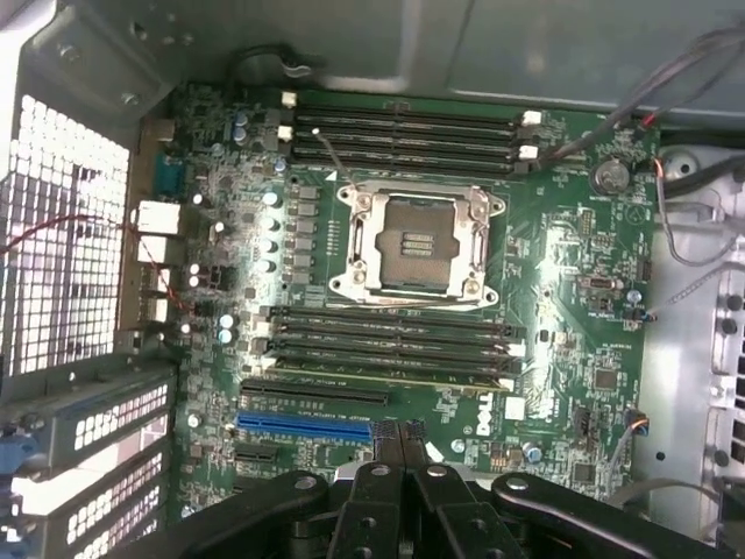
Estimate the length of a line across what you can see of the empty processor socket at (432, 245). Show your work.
True span ≈ 8.4 cm
Opposite edges: (349, 240), (487, 249)
Apparent span = √((487 − 349)² + (249 − 240)²) = 138 px
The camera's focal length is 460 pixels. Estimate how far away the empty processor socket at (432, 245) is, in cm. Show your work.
Depth = focal length × true span / apparent span = 460 × 8.4 / 138 = 28.0 cm
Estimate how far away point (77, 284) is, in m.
0.218
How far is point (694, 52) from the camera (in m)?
0.190
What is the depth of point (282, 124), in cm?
26.8
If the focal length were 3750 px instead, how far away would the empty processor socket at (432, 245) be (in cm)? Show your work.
Depth = focal length × true span / apparent span = 3750 × 8.4 / 138 = 228.3 cm
